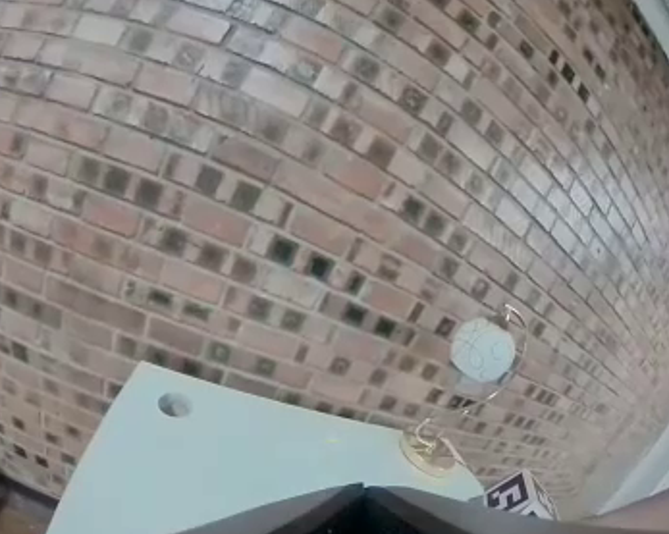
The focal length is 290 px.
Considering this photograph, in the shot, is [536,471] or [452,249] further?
[536,471]

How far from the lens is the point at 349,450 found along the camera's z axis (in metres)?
0.504

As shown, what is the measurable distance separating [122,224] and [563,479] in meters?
2.127

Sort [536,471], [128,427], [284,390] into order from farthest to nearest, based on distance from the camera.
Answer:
[536,471] → [284,390] → [128,427]

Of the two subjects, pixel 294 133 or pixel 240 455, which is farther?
pixel 294 133

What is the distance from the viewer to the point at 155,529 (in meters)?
0.214

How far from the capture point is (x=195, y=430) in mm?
390

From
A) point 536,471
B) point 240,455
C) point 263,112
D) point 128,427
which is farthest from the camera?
point 536,471

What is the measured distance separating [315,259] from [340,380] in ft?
0.937

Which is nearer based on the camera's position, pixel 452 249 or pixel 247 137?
pixel 247 137

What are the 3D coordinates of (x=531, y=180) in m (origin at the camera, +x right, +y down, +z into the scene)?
(0.456, -0.227, 0.610)

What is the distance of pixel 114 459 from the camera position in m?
0.274

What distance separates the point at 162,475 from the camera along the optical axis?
28.9 centimetres

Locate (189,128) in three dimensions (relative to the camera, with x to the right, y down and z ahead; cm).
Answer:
(-24.8, -24.7, 47.9)

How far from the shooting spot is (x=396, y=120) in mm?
537

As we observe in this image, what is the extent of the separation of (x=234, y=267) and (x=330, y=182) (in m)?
0.234

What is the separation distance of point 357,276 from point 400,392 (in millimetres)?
327

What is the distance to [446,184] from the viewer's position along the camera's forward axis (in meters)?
0.577

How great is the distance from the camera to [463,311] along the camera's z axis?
64.9cm

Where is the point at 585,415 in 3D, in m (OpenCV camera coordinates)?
(1.117, 0.607, 0.896)

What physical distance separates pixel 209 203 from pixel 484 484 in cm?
132.5

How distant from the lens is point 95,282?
492 millimetres

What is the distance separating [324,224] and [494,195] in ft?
1.257
